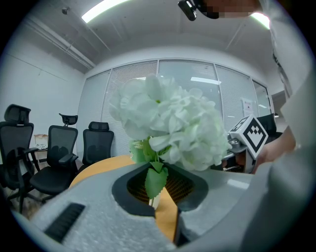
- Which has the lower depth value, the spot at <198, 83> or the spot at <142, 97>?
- the spot at <142, 97>
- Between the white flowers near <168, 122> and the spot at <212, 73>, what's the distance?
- 66.2 in
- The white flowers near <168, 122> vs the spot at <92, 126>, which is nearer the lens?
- the white flowers near <168, 122>
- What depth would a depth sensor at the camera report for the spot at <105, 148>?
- 40.8 in
